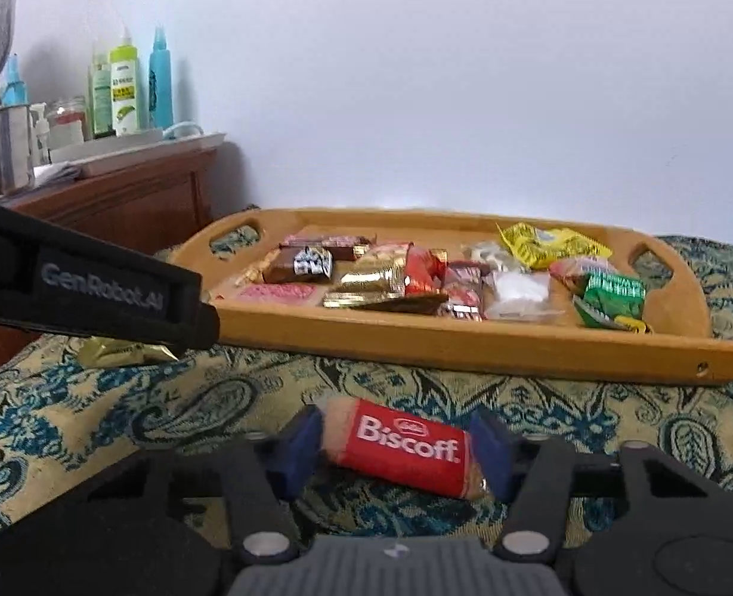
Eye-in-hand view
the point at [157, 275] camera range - 93 mm
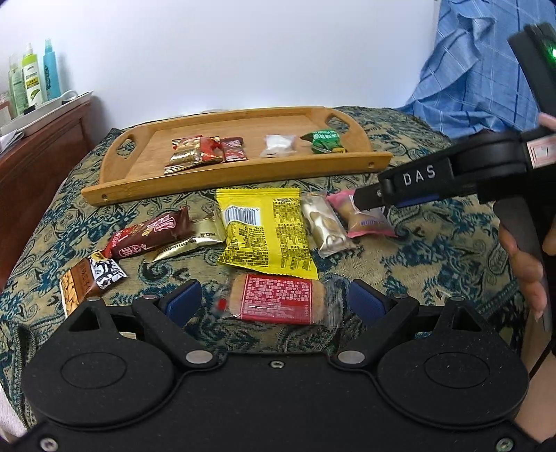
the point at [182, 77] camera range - 563 mm
